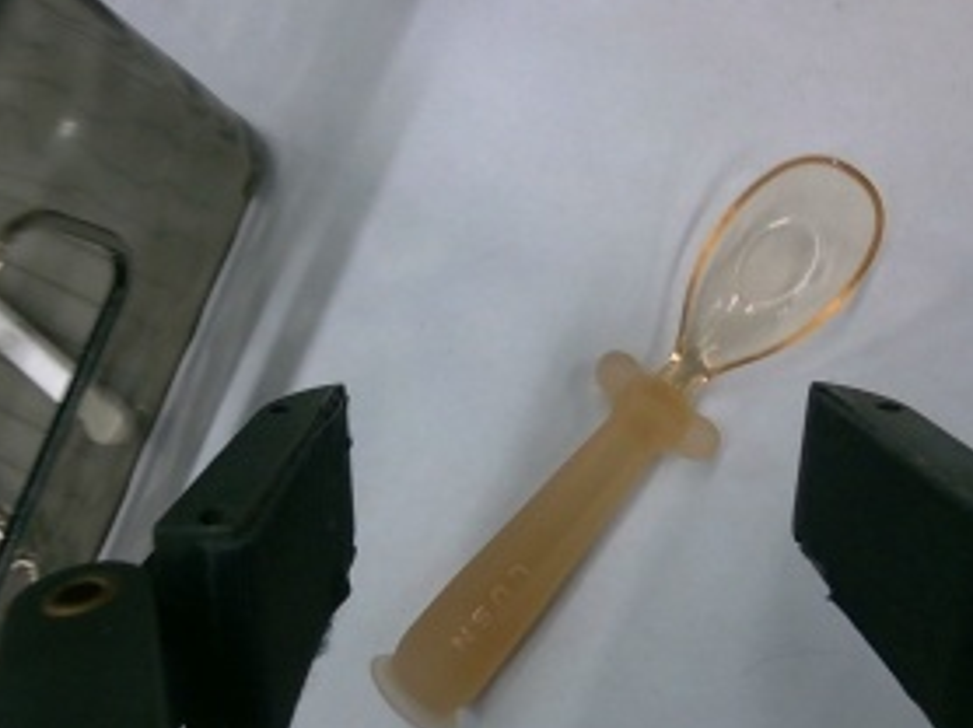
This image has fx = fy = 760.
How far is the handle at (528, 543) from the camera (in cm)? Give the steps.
Physical size ~ 8.5 cm
Endpoints: (386, 695), (674, 388)
Apparent size = sqrt((674 - 386)**2 + (695 - 388)**2) = 421 px
Distance = focal length * physical size / apparent size = 760 * 8.5 / 421 = 15.3 cm
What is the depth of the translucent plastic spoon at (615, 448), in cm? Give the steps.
Physical size ~ 14.1 cm
Endpoints: (393, 702), (860, 171)
Apparent size = sqrt((860 - 393)**2 + (702 - 171)**2) = 707 px
Distance = focal length * physical size / apparent size = 760 * 14.1 / 707 = 15.2 cm
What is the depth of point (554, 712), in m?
0.153
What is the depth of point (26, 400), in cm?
16.9
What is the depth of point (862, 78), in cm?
15.0
